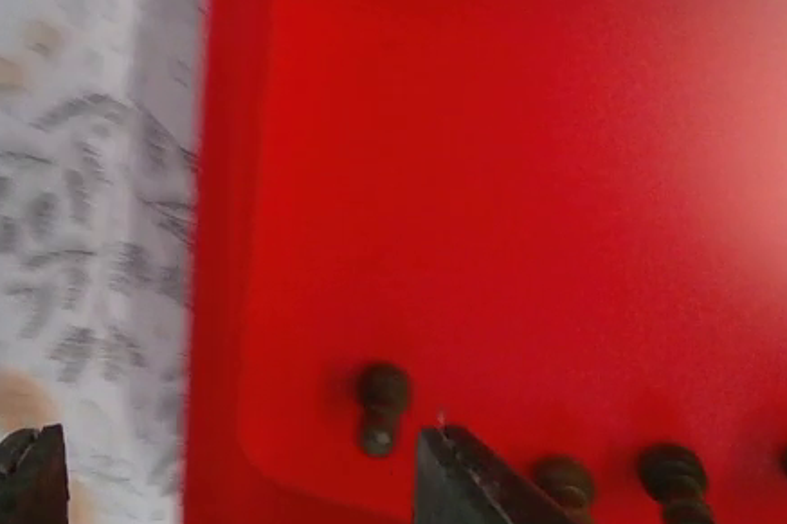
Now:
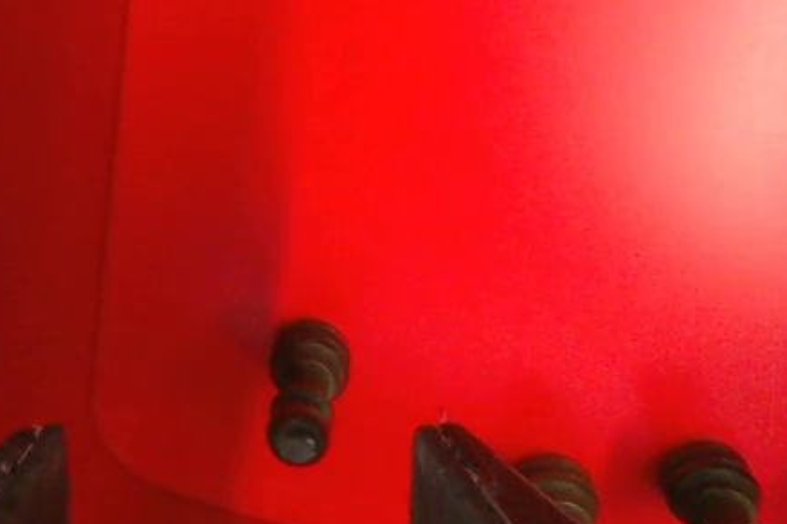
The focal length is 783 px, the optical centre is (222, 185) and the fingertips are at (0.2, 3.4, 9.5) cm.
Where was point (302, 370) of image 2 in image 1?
[380, 395]
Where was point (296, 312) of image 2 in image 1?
[375, 357]
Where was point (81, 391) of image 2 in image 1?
[227, 417]
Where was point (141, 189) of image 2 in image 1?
[265, 277]
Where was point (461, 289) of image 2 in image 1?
[490, 337]
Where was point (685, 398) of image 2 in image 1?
[657, 412]
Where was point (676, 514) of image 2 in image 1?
[648, 493]
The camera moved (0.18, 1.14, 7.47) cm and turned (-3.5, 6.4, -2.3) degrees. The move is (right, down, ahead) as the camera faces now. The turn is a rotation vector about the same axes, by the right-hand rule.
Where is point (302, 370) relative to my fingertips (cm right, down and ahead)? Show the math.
Same point in image 1: (380, 395)
Lens distortion: small, but the parallax is too slight for a reliable depth
Depth ~ 14.0 cm
Right of the camera = (x - centre x) * depth / focal length = (302 - 222) * 14.0 / 783 = 1.4 cm
Down from the camera = (y - centre y) * depth / focal length = (370 - 185) * 14.0 / 783 = 3.3 cm
From the fingertips = (right, down, depth) - fingertips = (1.4, 3.3, 14.0) - (0.2, 3.4, 9.5) = (1.2, -0.1, 4.5) cm
Between the fingers? no
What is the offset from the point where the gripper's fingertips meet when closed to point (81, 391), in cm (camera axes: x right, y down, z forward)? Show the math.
Same point in image 1: (227, 417)
Lens distortion: small
With the camera's turn undone = (227, 417) rotated by (3.5, -6.4, 2.3) degrees = (132, 365)
Disparity in x = 132 - 81 = 51 px
Pixels from centre = 132 - 222 = -90 px
Depth = (focal length * move right - pixels from centre * move ahead) / disparity = (783 * 0.18 - (-90) * 7.47) / 51 = (140.94 - (-672.3)) / 51 = 813.24 / 51 = 15.9 cm
Right of the camera = (x - centre x) * depth / focal length = (81 - 222) * 15.9 / 783 = -2.9 cm
Down from the camera = (y - centre y) * depth / focal length = (391 - 185) * 15.9 / 783 = 4.2 cm
From the fingertips = (right, down, depth) - fingertips = (-2.9, 4.2, 15.9) - (0.2, 3.4, 9.5) = (-3.1, 0.8, 6.4) cm
Between the fingers? no
